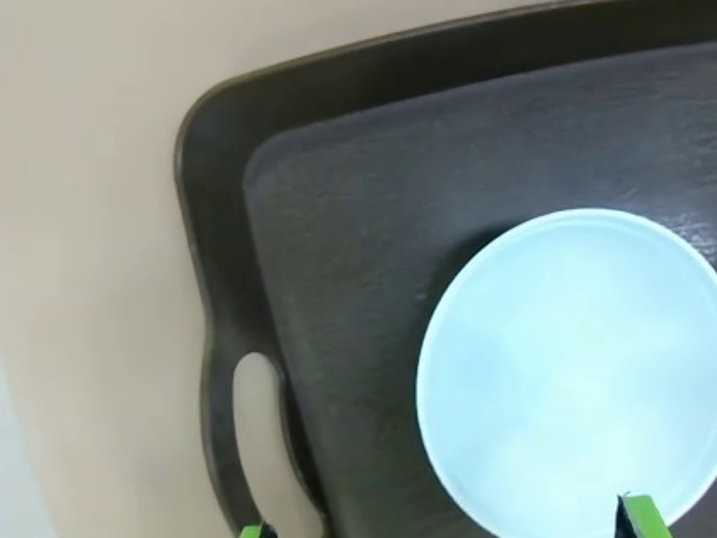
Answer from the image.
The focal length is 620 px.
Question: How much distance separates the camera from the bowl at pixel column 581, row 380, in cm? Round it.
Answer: 22

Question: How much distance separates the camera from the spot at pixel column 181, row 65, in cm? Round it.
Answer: 24

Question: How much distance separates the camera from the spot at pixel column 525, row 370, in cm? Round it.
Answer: 23

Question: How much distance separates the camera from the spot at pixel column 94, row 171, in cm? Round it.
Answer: 24

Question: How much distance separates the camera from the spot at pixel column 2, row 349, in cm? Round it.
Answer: 23

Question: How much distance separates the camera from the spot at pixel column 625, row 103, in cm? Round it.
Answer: 25

